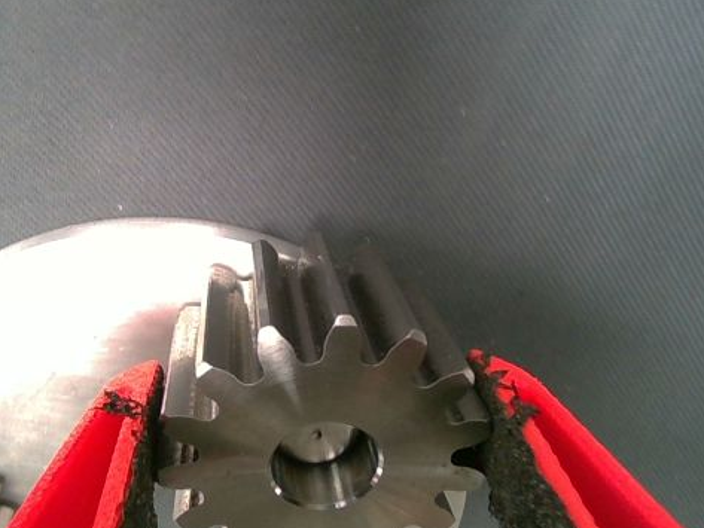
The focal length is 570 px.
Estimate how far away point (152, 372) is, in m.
0.09
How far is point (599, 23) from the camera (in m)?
0.11
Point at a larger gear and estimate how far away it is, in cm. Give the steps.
Pixel: (328, 421)
Edges: (168, 393), (489, 429)
Size in the image = √((489 − 168)² + (429 − 393)²) = 323 px
True size ≈ 4.6 cm
Depth = focal length × true size ÷ size in the image = 570 × 4.6 ÷ 323 = 8.1 cm
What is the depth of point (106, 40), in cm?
9.9
